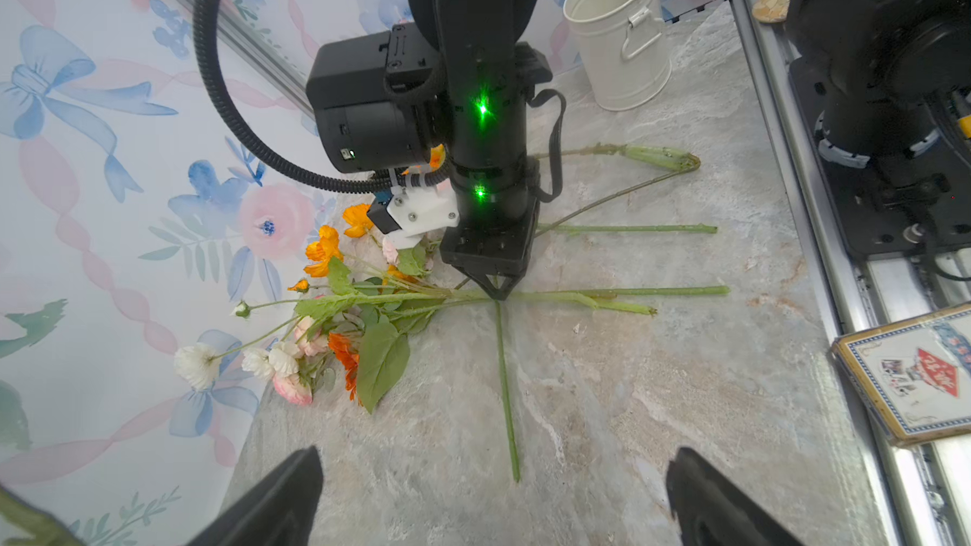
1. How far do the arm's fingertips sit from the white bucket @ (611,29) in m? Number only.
0.400
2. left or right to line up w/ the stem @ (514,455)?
right
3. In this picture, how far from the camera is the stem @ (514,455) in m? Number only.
0.330
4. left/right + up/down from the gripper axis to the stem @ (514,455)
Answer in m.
right 0.022, down 0.208
